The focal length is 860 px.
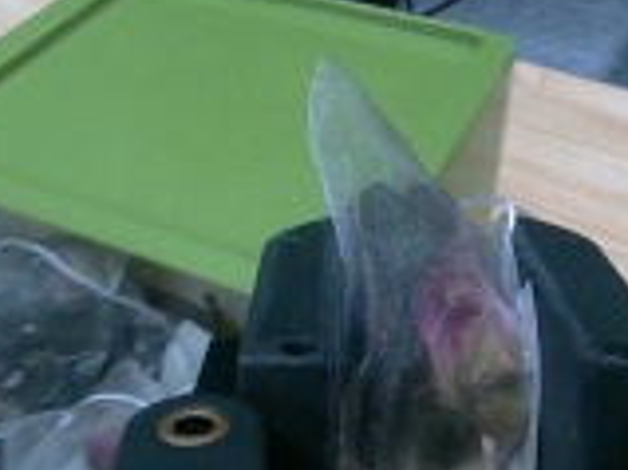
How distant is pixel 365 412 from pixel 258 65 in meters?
0.173

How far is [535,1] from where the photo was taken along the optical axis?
1774 millimetres

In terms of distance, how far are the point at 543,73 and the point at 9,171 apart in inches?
13.00

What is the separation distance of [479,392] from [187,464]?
0.034 metres

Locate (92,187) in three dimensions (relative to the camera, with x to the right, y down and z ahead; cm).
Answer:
(-5.2, -1.1, 20.4)

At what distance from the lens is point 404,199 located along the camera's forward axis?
3.93 inches

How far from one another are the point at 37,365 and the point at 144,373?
2.5 centimetres

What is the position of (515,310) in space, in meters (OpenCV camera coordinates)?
(0.022, 0.008, 0.091)

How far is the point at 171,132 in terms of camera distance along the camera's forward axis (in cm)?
22.3

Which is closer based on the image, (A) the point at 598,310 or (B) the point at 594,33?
(A) the point at 598,310

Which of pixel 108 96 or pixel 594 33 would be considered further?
pixel 594 33

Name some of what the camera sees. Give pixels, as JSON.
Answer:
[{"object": "clear tea sachet", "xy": [420, 325]}]

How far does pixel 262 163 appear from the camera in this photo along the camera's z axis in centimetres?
21.0

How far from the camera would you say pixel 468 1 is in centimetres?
178.5

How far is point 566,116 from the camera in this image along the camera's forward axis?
43.5cm

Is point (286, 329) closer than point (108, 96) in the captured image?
Yes

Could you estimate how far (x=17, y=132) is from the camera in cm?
22.4

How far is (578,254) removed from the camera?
95 millimetres
